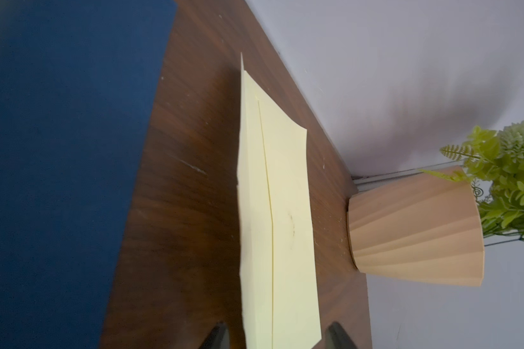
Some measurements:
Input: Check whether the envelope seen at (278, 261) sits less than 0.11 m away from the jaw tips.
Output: Yes
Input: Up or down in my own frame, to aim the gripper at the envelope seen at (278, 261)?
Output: Down
